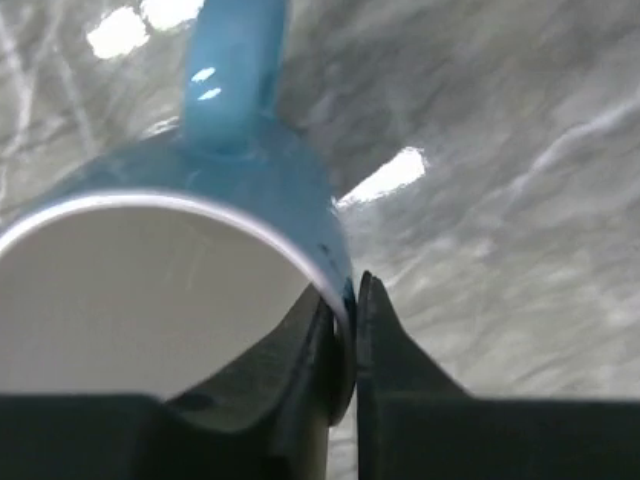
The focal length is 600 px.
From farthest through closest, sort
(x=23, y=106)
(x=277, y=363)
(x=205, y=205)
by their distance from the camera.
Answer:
1. (x=23, y=106)
2. (x=205, y=205)
3. (x=277, y=363)

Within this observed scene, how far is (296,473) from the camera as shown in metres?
0.069

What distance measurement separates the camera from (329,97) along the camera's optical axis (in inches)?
8.04

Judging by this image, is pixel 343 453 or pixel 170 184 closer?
pixel 343 453

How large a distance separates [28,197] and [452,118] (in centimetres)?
17.9

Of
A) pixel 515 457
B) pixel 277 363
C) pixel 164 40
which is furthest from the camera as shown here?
pixel 164 40

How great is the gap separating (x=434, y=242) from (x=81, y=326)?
0.403 ft

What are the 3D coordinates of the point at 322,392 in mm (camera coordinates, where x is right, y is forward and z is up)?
(1, 99, -25)

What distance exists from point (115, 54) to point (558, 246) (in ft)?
0.565

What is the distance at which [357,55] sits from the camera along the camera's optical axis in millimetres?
195

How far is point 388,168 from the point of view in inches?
8.35

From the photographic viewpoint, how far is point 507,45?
0.181 m

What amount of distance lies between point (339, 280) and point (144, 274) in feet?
0.223

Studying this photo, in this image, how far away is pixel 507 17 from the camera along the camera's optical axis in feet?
0.580

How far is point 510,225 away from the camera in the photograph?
211 mm

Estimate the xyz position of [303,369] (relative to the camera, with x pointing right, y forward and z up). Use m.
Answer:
(-0.002, 0.090, -0.019)

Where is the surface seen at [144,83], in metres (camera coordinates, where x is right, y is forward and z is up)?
(-0.063, 0.219, 0.056)

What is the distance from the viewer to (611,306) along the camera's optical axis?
217mm

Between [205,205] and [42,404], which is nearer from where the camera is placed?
[42,404]

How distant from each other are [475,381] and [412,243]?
7.1 centimetres

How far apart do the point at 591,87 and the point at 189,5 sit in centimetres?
13.4

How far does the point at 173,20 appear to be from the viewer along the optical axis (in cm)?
20.5
